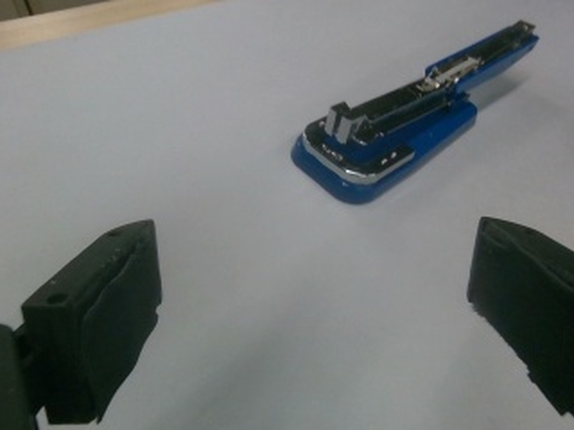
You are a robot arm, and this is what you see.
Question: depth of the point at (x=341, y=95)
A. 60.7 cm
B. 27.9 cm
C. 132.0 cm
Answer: B

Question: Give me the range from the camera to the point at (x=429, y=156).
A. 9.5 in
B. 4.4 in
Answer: A

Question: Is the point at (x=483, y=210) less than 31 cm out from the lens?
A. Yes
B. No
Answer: A

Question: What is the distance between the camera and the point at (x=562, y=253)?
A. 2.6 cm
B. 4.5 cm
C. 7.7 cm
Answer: C

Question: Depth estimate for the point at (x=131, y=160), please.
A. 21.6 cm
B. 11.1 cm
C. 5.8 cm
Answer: A

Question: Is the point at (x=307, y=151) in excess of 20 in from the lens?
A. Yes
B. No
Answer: B

